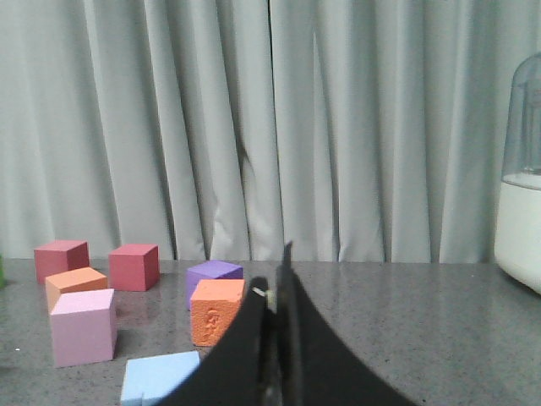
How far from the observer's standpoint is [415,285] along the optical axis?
0.685 meters

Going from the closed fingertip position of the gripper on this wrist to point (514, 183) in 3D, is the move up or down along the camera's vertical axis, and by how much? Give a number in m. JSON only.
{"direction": "up", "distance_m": 0.048}

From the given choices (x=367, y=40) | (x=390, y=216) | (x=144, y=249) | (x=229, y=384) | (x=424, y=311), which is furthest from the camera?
(x=390, y=216)

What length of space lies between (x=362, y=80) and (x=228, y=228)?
14.54 inches

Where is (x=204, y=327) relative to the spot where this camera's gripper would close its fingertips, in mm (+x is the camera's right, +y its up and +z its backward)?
(-77, -127, -377)

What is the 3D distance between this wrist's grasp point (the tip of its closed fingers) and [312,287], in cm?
57.9

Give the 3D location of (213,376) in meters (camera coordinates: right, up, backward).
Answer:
(-0.009, -0.030, -0.070)

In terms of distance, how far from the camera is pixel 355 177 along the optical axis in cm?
76.9

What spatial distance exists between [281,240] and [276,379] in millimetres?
717

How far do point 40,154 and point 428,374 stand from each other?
2.504 ft

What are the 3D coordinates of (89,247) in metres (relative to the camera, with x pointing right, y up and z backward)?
(-0.359, -0.109, -0.843)

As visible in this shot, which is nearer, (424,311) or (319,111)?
(424,311)

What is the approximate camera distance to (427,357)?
0.469 metres

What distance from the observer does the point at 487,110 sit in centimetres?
75.6

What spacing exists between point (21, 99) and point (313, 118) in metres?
0.560

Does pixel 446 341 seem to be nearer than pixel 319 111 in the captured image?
Yes

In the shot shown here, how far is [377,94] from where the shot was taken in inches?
29.89

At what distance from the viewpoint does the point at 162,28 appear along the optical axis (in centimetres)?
75.5

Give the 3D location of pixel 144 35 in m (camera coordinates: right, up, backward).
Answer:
(-0.230, 0.295, -0.782)

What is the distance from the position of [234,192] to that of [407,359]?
1.450 ft

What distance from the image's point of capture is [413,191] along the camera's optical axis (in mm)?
770

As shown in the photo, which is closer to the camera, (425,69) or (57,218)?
(425,69)

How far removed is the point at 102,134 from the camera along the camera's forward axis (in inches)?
32.28

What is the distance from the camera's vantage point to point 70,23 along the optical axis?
2.512 feet

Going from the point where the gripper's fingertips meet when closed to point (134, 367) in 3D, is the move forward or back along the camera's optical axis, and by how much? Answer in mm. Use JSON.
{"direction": "forward", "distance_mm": 232}

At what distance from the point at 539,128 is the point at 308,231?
0.417 m

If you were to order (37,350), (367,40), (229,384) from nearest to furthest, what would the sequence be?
1. (229,384)
2. (37,350)
3. (367,40)
